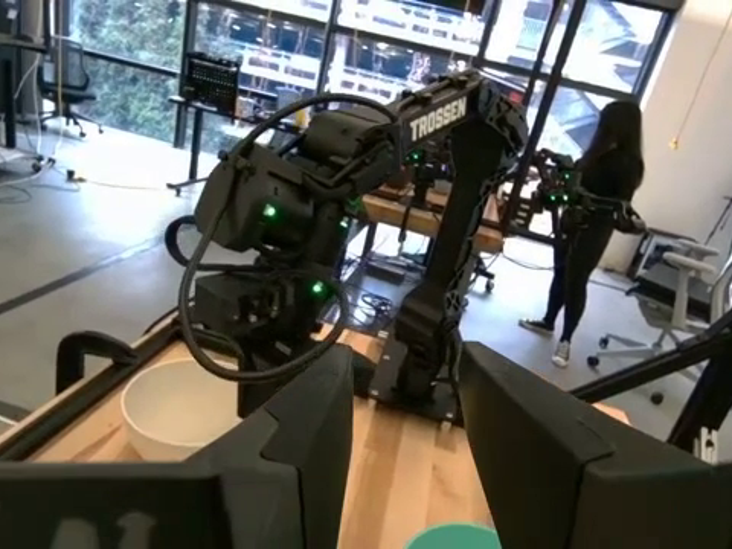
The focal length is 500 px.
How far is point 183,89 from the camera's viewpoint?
4.432 m

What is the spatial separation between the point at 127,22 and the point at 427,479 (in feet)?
17.843

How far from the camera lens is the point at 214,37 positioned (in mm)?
4534

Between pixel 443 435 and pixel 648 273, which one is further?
pixel 648 273

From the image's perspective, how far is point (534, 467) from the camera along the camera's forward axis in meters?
0.070

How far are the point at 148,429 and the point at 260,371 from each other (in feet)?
0.764

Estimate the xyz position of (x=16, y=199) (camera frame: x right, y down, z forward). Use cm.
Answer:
(-248.2, -53.5, 343.8)

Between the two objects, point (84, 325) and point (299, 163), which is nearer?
point (299, 163)

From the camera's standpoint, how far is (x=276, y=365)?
1.301 feet

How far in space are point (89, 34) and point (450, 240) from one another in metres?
5.538

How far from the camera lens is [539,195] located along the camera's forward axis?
223.0 centimetres

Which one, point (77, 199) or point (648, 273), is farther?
point (77, 199)

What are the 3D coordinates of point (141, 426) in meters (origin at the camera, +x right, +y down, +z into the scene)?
(-0.245, 0.165, 0.529)

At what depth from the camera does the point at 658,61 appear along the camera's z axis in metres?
4.289

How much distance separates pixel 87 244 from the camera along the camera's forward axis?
303.2 cm

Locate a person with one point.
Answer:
[612, 165]

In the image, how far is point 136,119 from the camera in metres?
4.962

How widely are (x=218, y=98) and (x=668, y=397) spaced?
13.581 ft
